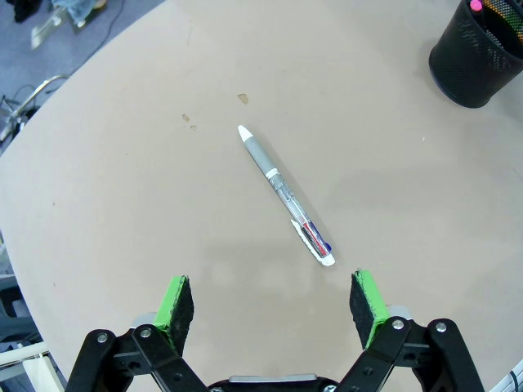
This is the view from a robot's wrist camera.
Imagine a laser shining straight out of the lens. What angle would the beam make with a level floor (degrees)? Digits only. 79
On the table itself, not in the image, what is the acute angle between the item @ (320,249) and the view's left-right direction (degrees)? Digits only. 57
